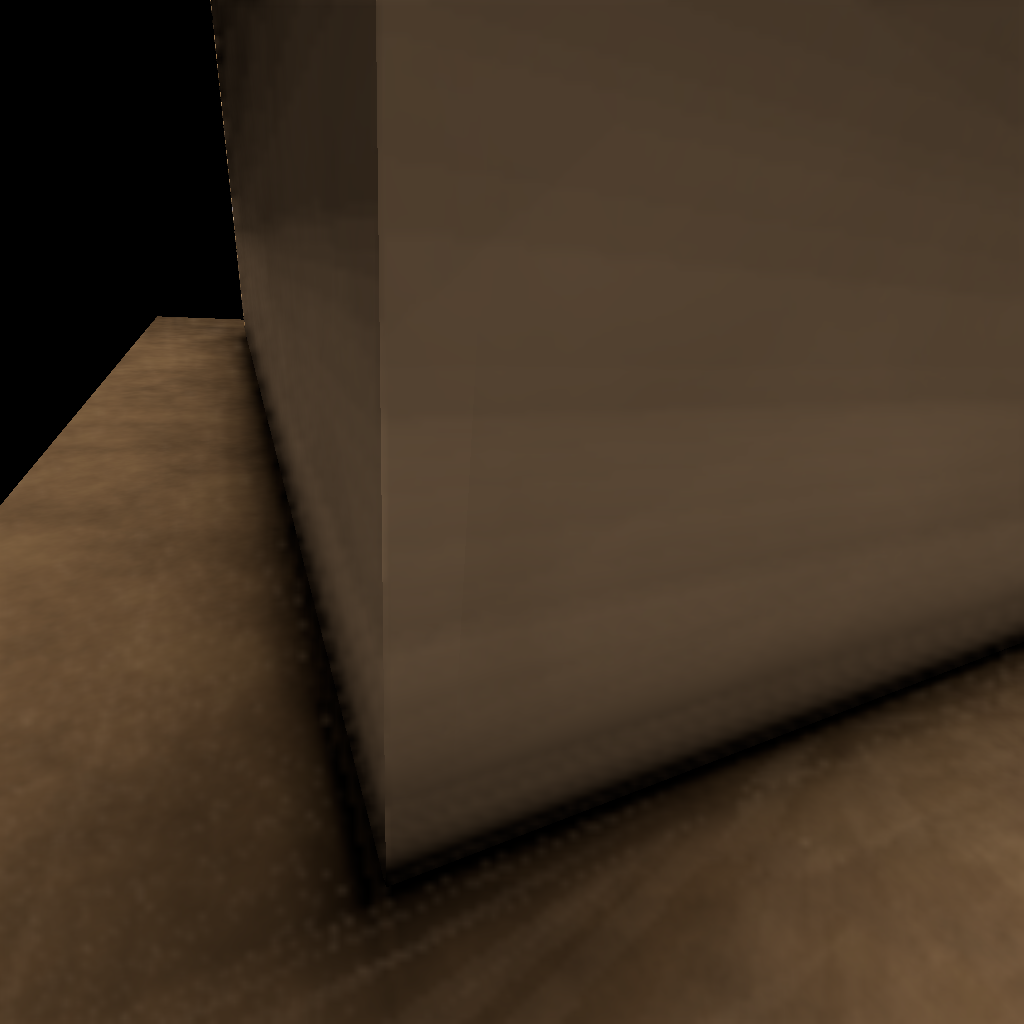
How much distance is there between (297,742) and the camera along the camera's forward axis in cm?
66.0

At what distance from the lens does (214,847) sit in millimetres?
538

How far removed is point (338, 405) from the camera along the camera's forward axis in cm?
47.9

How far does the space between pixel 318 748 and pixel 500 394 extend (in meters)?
0.506

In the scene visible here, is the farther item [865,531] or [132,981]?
[865,531]

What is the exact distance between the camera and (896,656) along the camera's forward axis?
790mm

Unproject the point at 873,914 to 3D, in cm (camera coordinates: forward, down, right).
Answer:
(53.2, 38.3, 34.4)

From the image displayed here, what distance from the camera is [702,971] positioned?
47.6cm

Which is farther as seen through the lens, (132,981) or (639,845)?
(639,845)

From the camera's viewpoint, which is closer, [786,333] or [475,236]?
[475,236]

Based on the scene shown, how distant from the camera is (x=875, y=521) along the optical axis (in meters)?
0.624

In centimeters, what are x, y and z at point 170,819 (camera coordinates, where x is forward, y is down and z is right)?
(56.0, 30.8, -34.2)

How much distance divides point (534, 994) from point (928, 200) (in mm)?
723

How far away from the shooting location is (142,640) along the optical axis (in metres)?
0.802

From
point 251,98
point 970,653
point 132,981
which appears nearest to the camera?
point 132,981

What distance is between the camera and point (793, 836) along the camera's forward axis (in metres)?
0.601

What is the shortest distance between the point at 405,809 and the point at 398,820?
1.3cm

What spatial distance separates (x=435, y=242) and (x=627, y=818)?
588 millimetres

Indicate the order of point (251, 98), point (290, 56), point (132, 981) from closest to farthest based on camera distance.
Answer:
1. point (132, 981)
2. point (290, 56)
3. point (251, 98)

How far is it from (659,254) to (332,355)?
27.7 centimetres

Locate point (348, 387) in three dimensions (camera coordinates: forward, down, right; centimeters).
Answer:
(42.7, -9.5, -12.5)

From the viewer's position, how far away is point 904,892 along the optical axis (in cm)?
55.4

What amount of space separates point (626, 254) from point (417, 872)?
0.559 meters
